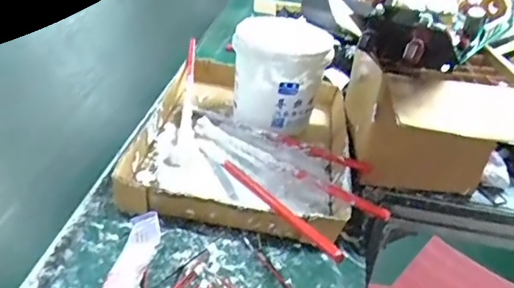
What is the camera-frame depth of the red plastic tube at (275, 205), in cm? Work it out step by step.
Edge pixels: (223, 163), (343, 259)
Physical size parallel to the image plane ≈ 15.1 cm
Size in the image = √((343 - 223)² + (259 - 163)²) = 154 px
Focal length ≈ 500 px
Depth = focal length × physical size / size in the image = 500 × 15.1 / 154 = 49.0 cm
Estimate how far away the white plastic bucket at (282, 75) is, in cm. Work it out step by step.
Edge pixels: (282, 17), (282, 133)
Physical size parallel to the image plane ≈ 15.2 cm
Size in the image = 133 - 17 = 116 px
Depth = focal length × physical size / size in the image = 500 × 15.2 / 116 = 65.5 cm
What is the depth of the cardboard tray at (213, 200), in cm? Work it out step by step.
Edge pixels: (113, 168), (351, 209)
Physical size parallel to the image plane ≈ 31.1 cm
Size in the image = √((351 - 113)² + (209 - 168)²) = 242 px
Depth = focal length × physical size / size in the image = 500 × 31.1 / 242 = 64.3 cm
